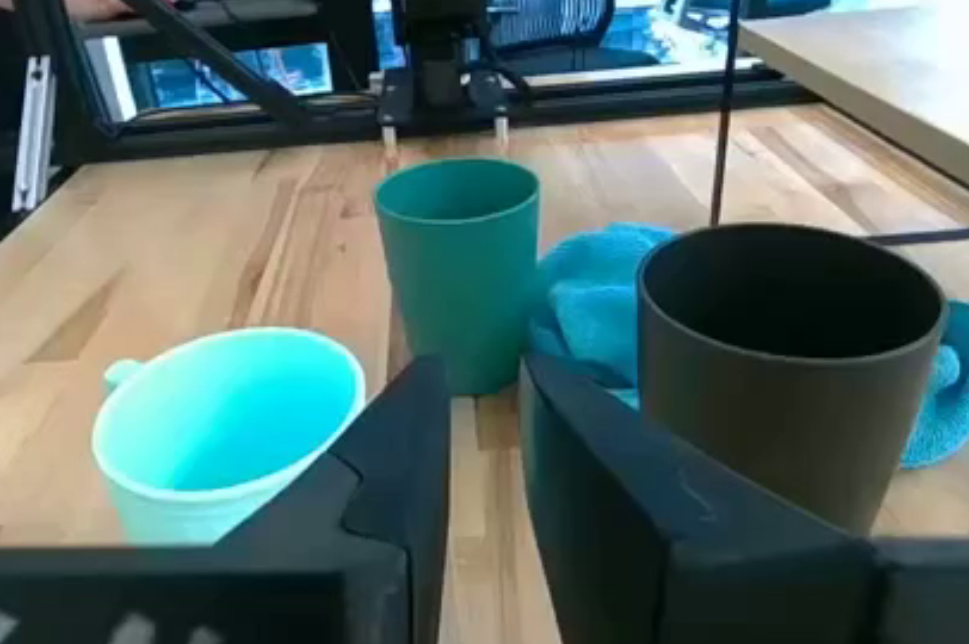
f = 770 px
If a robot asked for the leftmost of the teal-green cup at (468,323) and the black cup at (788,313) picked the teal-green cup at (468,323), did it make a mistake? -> No.
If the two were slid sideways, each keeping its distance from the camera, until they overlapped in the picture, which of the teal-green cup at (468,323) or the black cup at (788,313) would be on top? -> The black cup.
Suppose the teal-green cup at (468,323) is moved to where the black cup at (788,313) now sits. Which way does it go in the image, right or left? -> Right.
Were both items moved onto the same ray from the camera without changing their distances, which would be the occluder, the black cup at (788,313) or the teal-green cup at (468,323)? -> The black cup.
